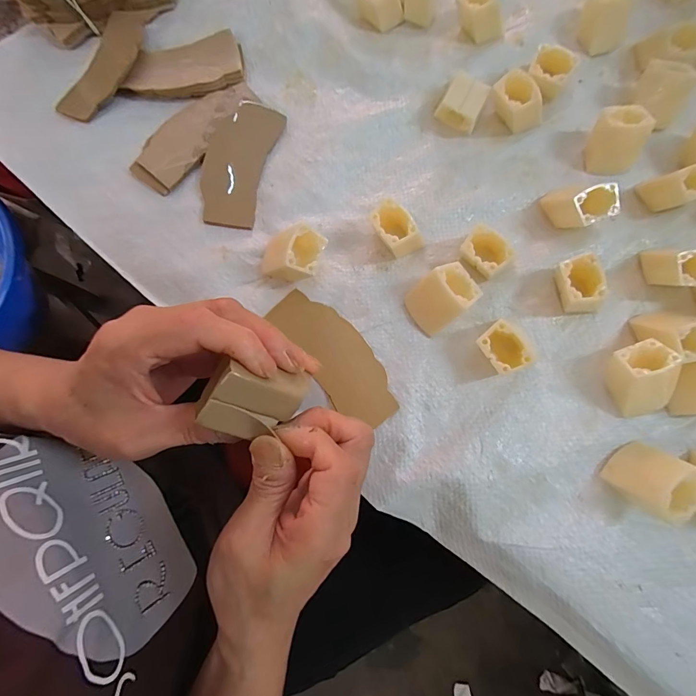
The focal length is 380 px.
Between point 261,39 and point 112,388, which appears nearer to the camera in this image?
point 112,388

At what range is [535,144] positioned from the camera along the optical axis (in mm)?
329

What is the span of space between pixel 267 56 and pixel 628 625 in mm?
519

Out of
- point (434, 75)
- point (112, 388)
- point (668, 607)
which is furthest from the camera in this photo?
point (434, 75)

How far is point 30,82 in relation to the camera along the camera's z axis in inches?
13.14

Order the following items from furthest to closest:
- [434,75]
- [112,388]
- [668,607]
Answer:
[434,75] → [668,607] → [112,388]

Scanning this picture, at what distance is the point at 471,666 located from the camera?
0.852 m

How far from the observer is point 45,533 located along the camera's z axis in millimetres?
194

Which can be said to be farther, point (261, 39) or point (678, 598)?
point (261, 39)

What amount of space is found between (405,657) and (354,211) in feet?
3.197

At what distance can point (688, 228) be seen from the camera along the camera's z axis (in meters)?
0.312

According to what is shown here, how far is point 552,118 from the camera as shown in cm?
33.7

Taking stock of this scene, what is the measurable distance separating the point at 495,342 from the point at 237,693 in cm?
25.2

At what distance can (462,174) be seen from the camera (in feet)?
1.055

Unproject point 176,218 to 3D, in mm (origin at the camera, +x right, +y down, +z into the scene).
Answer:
(-138, -104, 308)

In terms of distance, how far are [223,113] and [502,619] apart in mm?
1072

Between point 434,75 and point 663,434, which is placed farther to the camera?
point 434,75

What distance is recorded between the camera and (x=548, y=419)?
27.3 centimetres

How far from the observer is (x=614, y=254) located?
306 mm

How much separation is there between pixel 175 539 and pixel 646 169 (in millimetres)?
467

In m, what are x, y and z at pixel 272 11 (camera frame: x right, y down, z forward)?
(-0.068, -0.304, 0.347)

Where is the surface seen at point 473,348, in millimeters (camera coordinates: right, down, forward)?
(94, 1, 289)

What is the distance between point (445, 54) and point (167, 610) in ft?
1.562
